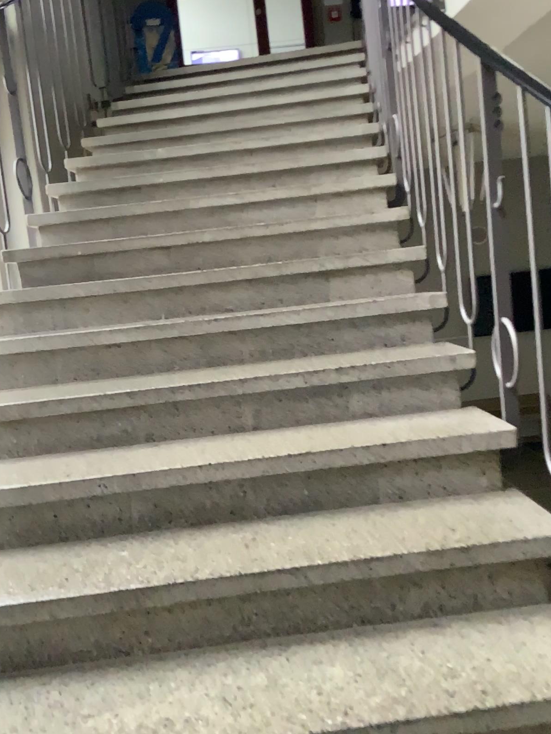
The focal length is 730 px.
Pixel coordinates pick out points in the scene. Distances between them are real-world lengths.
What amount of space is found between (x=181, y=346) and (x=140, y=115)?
103 inches

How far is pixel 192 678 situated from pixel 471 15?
379 centimetres

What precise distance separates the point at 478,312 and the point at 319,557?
0.90 metres

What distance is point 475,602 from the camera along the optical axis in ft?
4.96

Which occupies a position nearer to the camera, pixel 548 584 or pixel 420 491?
pixel 548 584

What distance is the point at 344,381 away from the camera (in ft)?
6.75

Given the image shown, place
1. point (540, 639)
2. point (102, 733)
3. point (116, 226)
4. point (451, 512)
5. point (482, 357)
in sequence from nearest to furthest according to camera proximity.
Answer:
1. point (102, 733)
2. point (540, 639)
3. point (451, 512)
4. point (482, 357)
5. point (116, 226)

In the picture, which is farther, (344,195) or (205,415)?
(344,195)

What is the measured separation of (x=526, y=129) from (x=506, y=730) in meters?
1.19

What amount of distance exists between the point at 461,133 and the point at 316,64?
121 inches

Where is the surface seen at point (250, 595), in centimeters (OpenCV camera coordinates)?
(-5, 46, 147)

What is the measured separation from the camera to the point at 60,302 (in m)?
2.67

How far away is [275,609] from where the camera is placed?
1482mm

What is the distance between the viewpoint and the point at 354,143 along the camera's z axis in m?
3.61

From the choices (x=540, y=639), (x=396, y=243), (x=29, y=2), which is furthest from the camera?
(x=29, y=2)

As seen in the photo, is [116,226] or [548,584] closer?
[548,584]

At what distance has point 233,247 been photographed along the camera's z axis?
2883mm

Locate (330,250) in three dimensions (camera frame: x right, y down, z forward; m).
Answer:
(0.21, -0.45, 2.79)

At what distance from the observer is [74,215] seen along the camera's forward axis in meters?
3.17

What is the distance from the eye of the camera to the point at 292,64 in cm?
491

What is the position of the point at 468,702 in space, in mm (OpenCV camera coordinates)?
(322, 560, 1206)

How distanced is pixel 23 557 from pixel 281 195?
2.03 metres

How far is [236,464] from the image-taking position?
1767 mm
